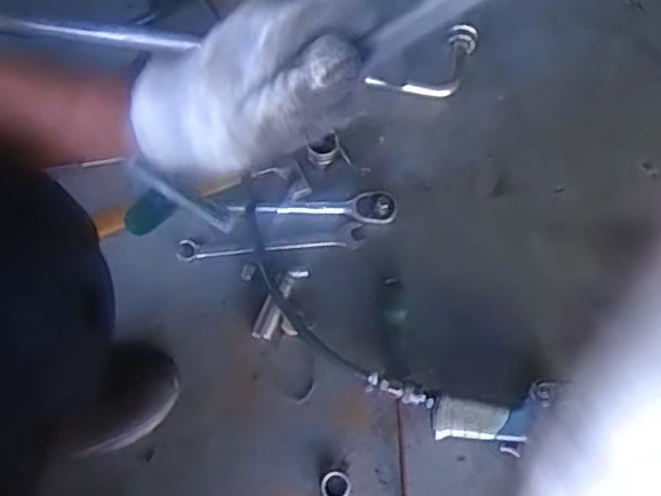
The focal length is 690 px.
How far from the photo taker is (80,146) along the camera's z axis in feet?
1.344

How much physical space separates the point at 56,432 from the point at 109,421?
0.053 metres

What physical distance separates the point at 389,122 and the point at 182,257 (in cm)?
32.5

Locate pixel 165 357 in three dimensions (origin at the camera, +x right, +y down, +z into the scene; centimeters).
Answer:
(-18.3, 12.1, 76.4)

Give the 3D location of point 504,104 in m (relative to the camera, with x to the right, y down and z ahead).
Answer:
(0.232, -0.191, 0.916)

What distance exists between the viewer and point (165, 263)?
2.711 ft

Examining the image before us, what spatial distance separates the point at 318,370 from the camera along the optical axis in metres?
0.765

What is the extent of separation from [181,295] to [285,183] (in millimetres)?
191

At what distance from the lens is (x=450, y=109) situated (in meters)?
0.917

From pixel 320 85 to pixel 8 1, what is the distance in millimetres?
876

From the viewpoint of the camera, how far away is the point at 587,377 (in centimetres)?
16.3

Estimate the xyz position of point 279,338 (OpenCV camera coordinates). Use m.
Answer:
(-0.058, 0.104, 0.786)

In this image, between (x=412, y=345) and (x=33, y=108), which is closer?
(x=33, y=108)

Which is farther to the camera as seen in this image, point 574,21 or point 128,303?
point 574,21

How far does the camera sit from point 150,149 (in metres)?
0.383

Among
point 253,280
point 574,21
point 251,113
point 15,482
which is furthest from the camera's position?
point 574,21

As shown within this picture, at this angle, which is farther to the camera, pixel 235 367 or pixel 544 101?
pixel 544 101

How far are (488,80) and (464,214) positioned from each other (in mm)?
203

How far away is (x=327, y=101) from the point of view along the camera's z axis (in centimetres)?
33.8

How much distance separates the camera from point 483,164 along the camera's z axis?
879 millimetres

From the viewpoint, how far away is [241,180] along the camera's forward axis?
867mm

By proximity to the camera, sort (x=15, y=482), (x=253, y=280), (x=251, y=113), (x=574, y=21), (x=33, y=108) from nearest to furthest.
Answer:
(x=251, y=113) → (x=33, y=108) → (x=15, y=482) → (x=253, y=280) → (x=574, y=21)
